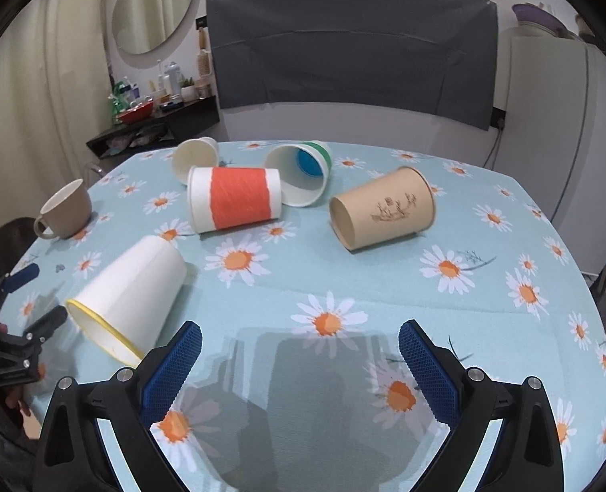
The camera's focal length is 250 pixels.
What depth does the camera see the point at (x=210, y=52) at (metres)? The depth is 0.767m.
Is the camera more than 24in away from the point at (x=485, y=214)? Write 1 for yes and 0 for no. 0
